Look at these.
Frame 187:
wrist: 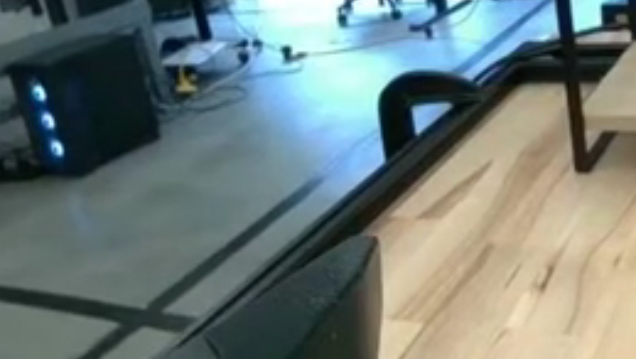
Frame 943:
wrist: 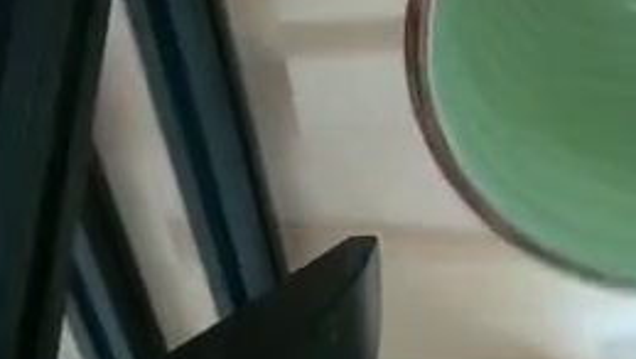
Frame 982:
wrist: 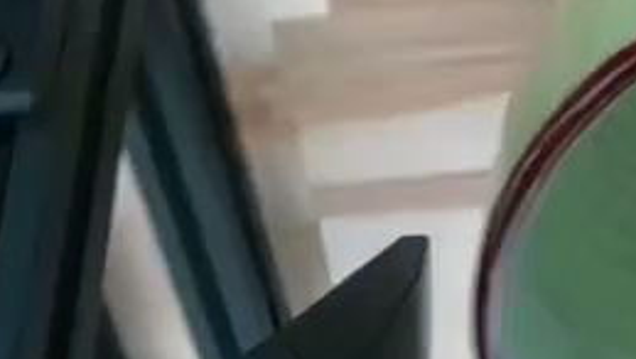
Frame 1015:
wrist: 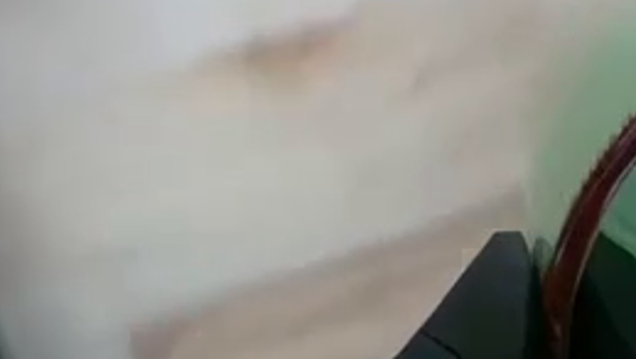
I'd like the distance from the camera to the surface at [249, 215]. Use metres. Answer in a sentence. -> That's 0.21 m.
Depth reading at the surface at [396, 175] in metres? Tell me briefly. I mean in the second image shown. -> 0.27 m.
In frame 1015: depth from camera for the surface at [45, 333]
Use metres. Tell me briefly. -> 0.23 m.
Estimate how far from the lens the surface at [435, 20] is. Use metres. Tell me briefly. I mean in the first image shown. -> Maybe 4.88 m.
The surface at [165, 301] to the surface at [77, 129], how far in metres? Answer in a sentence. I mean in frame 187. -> My estimate is 1.37 m.
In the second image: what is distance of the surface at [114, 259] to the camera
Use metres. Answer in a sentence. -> It's about 0.31 m away.
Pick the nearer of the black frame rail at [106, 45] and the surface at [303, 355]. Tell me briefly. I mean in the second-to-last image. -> The surface at [303, 355].
